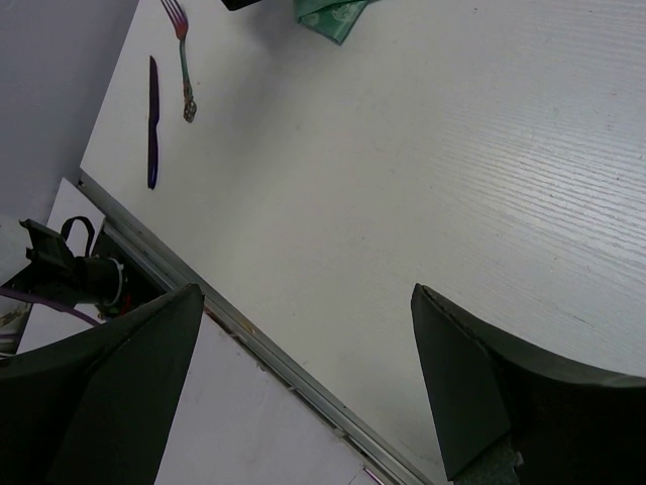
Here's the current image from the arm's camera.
**Question:** Which of the metal rail at column 252, row 338 and the fork at column 183, row 59 is the camera farther from?
**Answer:** fork

**Question:** The point at column 545, row 270 closer than the dark knife at column 152, row 121? Yes or no?
**Answer:** yes

**Question:** Farther one, the point at column 234, row 24 or the point at column 265, row 464?
**Answer:** point at column 234, row 24

**Question:** Is the point at column 56, row 220 more remote from the camera than the point at column 301, row 40? Yes or no?
**Answer:** yes

**Question:** How far from the camera would you say the point at column 40, row 139 is (centimetres)? Number only.
**Answer:** 67.7

**Question:** Between the metal rail at column 252, row 338 and the fork at column 183, row 59, what's the distance (centimetres)? Number only.
**Answer:** 40.4

**Question:** The point at column 523, row 100 is how far from the camera (centimetres)? Number only.
**Answer:** 28.7

